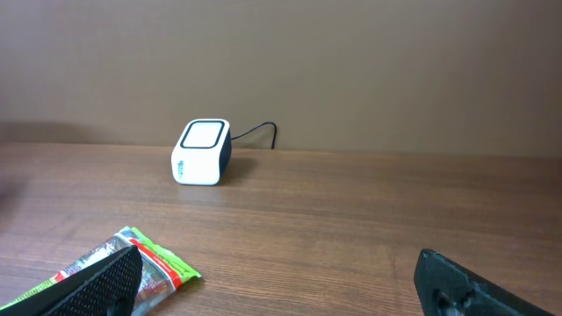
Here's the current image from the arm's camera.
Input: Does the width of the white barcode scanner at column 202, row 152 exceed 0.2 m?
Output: nope
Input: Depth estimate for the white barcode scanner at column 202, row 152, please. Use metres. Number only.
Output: 0.497
